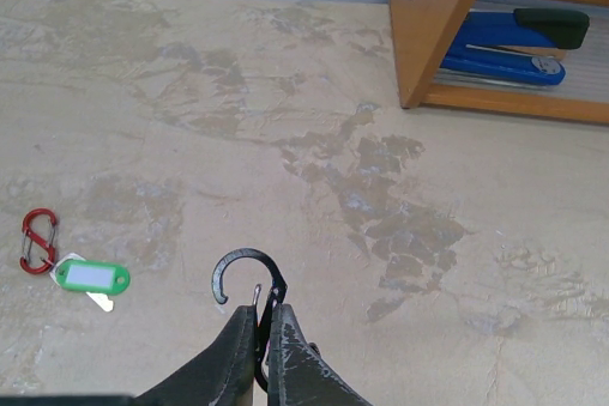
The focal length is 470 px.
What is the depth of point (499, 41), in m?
0.423
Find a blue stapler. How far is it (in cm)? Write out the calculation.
Location: (475, 53)
Edges: (512, 80), (517, 8)
Apparent size = √((517 − 512)² + (80 − 8)²) = 72 px
Physical size ≈ 6.3 cm
Distance from the camera = focal length × physical size / apparent size = 470 × 6.3 / 72 = 41.1 cm
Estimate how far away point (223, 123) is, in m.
0.397
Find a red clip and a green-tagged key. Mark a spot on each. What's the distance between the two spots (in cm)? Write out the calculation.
Red clip: at (30, 236), depth ≈ 33.0 cm
Green-tagged key: at (76, 274), depth ≈ 32.2 cm
Offset across the image ≈ 4.5 cm
Depth offset = 33.0 − 32.2 = 0.8 cm
Distance = √(offset across the image² + depth offset²) = √(4.5² + 0.8²) = 4.6 cm
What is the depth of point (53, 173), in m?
0.358
